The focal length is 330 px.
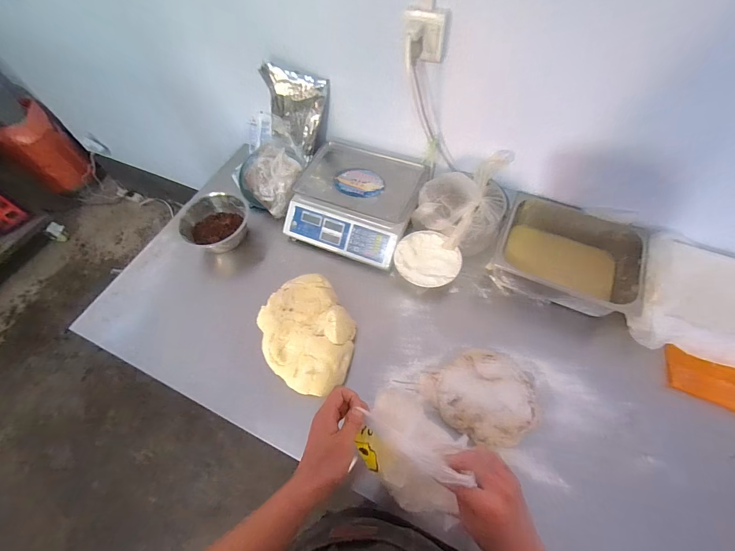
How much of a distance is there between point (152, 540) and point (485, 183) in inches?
68.63

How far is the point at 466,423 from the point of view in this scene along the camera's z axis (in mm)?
683

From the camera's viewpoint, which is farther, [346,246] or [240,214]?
[240,214]

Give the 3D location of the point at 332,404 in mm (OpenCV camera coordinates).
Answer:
(-50, 182, 472)

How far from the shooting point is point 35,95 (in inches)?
69.97

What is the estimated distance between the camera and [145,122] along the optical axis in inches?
71.04

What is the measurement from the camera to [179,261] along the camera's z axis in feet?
3.29

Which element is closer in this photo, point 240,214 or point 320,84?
point 320,84

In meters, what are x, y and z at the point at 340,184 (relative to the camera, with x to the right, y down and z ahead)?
(-0.076, -0.257, 0.940)

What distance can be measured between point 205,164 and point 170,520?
5.724ft

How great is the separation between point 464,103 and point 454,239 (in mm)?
390

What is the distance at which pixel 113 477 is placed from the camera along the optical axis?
137.9 cm

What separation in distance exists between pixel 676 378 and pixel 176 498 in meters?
1.71

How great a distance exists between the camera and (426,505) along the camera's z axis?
47.4cm

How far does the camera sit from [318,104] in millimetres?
934

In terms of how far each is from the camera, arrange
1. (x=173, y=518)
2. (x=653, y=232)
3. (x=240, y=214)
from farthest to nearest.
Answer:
(x=173, y=518), (x=240, y=214), (x=653, y=232)

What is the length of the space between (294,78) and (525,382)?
3.102 ft

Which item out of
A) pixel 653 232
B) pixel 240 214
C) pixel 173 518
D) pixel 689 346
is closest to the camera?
pixel 689 346

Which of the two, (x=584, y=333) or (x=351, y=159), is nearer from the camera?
(x=584, y=333)

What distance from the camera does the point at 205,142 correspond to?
1887 millimetres

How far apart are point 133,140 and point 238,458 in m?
1.77

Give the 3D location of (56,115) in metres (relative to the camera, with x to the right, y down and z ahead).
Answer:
(-1.671, -0.860, 1.790)

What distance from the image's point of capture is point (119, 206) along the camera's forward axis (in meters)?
2.21
